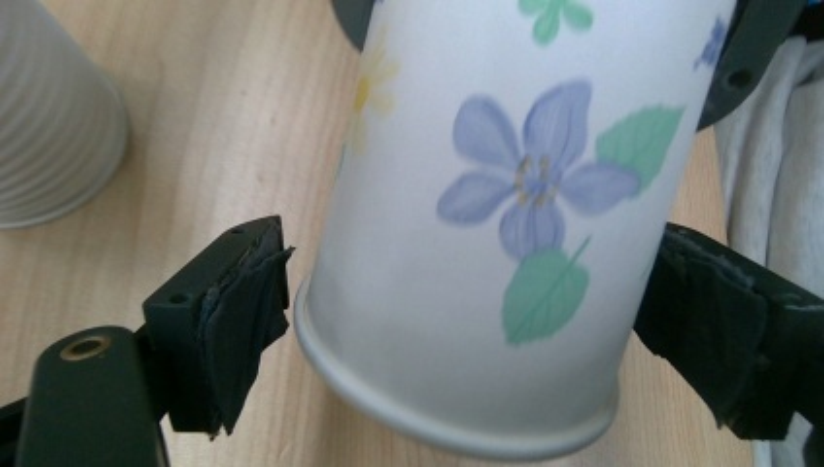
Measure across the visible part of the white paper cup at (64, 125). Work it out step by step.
True span ≈ 6.0 cm
Edge pixels: (64, 32), (64, 213)
Span in pixels = 213 − 32 = 181 px
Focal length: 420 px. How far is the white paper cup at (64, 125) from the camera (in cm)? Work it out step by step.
Distance from the camera = focal length × true span ÷ span in pixels = 420 × 6.0 ÷ 181 = 13.9 cm
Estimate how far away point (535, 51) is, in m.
0.047
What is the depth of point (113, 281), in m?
0.148
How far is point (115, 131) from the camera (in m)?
0.153
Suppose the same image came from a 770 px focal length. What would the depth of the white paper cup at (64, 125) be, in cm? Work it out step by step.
Distance from the camera = focal length × true span ÷ span in pixels = 770 × 6.0 ÷ 181 = 25.5 cm
